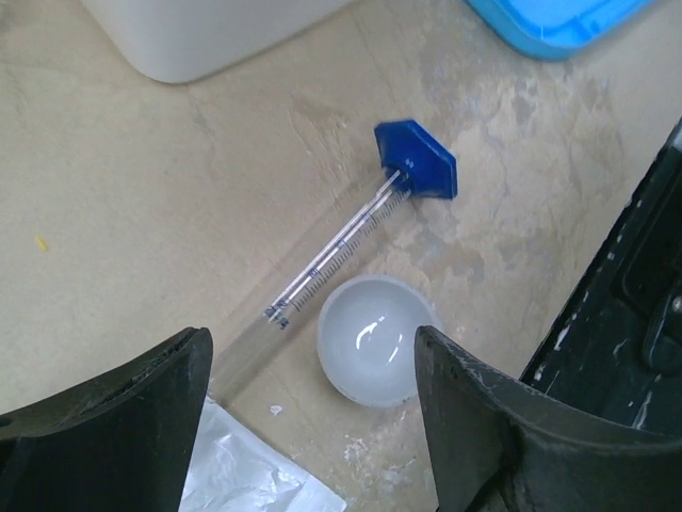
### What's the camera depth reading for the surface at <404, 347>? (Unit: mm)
235 millimeters

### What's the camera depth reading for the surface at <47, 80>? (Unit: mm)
248 millimeters

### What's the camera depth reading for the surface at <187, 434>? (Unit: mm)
123 millimeters

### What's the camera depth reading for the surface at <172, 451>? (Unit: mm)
112 millimeters

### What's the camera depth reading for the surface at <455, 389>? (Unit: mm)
102 millimeters

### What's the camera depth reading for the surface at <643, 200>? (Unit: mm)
311 millimeters

